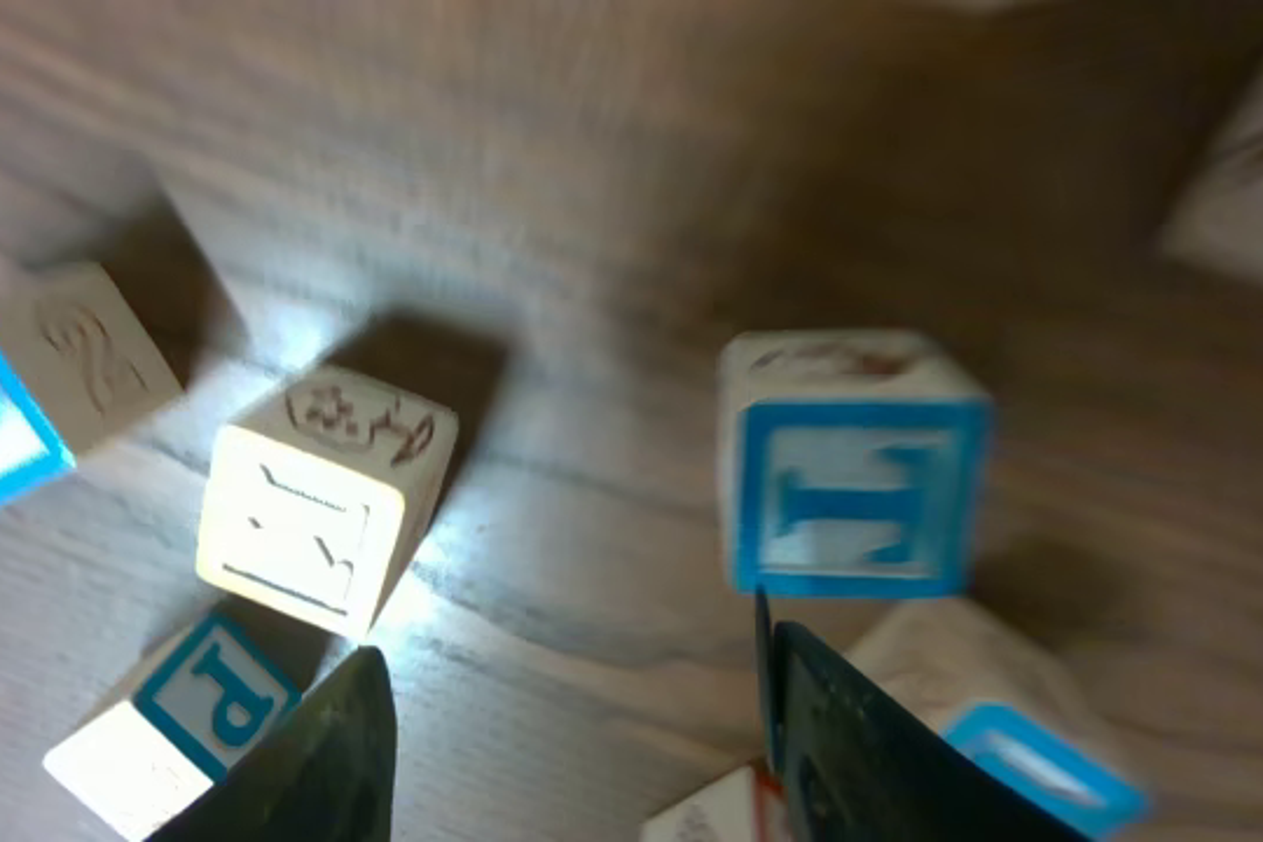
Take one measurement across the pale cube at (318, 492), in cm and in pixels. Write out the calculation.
True size ≈ 4.2 cm
Opposite edges: (276, 610), (362, 375)
Apparent size = √((362 - 276)² + (610 - 375)²) = 250 px
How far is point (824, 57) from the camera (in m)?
0.109
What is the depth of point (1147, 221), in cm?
11.1
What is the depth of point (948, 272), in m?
0.118
